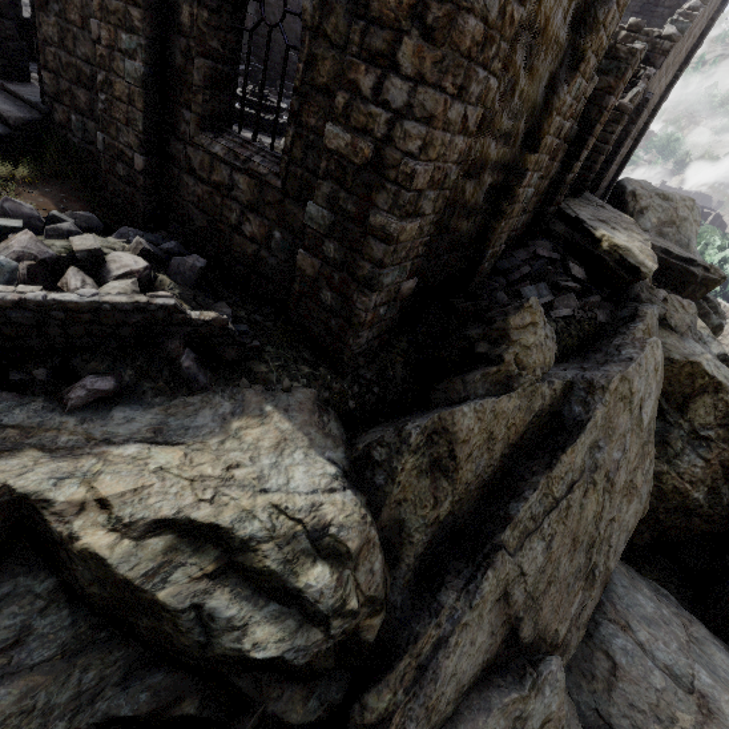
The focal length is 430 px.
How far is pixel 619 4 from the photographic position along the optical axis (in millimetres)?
7433

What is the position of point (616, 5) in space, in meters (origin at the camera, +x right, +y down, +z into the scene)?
(4.18, -5.95, 7.35)

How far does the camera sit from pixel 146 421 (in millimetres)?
4783

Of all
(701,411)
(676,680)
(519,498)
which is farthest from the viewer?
(701,411)

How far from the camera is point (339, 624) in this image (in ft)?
14.2

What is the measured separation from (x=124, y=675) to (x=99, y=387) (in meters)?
2.93

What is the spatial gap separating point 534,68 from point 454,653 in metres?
8.51

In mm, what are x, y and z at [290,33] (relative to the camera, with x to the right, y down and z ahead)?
(-4432, -19528, 25582)

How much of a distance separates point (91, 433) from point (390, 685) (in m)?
4.46

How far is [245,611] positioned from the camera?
159 inches

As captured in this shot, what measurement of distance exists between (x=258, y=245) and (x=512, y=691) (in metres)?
8.25

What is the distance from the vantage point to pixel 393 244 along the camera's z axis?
5329mm

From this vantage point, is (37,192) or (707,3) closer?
(37,192)

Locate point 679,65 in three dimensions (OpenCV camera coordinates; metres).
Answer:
(17.43, -16.55, 24.56)

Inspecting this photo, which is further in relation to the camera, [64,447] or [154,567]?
[64,447]

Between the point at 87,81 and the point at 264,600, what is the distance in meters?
9.56

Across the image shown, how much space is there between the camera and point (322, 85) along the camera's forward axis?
551 centimetres

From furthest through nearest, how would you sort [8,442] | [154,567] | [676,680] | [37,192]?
[676,680]
[37,192]
[8,442]
[154,567]

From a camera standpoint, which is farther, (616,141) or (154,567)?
(616,141)

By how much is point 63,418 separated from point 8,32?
1024 cm

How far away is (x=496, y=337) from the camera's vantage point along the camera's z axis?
7160mm

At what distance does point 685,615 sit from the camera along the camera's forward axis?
1262 cm

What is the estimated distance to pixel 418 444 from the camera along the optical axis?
5.61 metres
